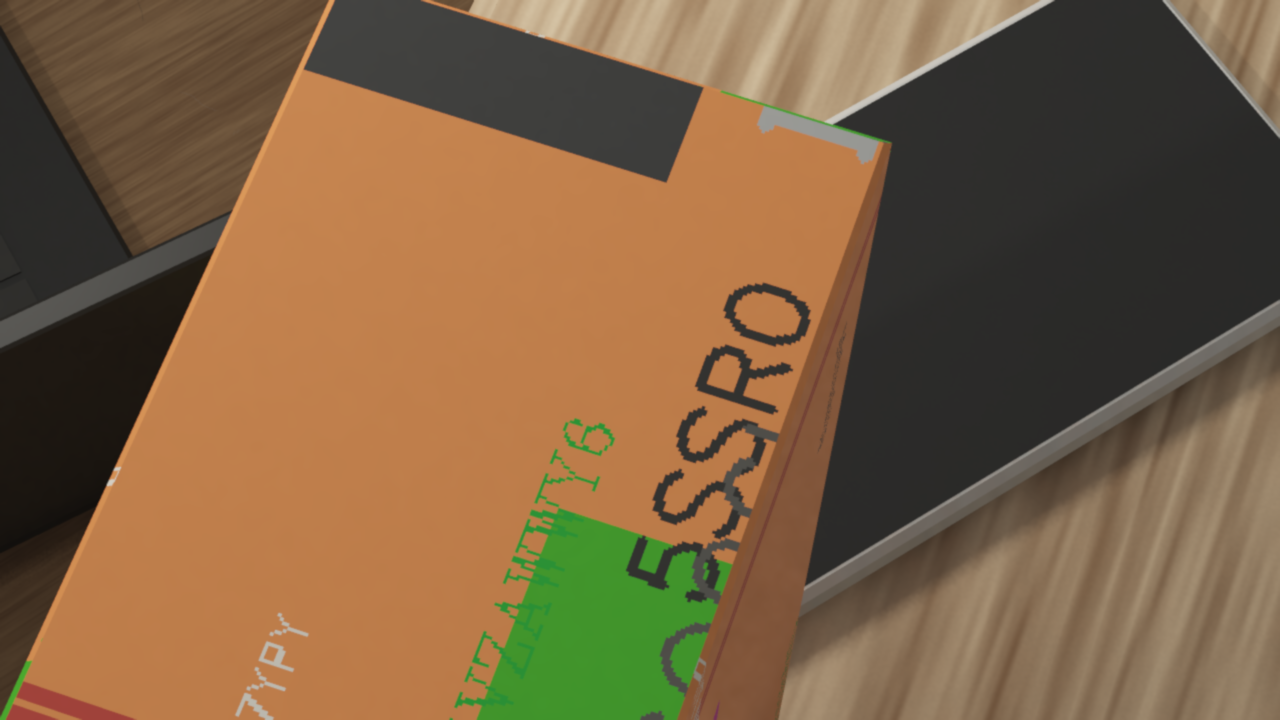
Of the spot at (1139,162) and the spot at (568,633), the more distant from the viewpoint is the spot at (1139,162).
Of the pair the spot at (1115,110) and the spot at (39,125), the one farther out is the spot at (39,125).
From the viewpoint of this photo, the spot at (791,451) is 376 millimeters away.
The spot at (884,566) lies at a distance from the spot at (342,70) of about 207 millimeters.
Relative to the camera, the spot at (342,70) sits at a depth of 380 millimeters.
In camera coordinates, the spot at (884,566) has a depth of 562 millimeters.
The spot at (568,633) and the spot at (1115,110) are 270 millimeters apart.
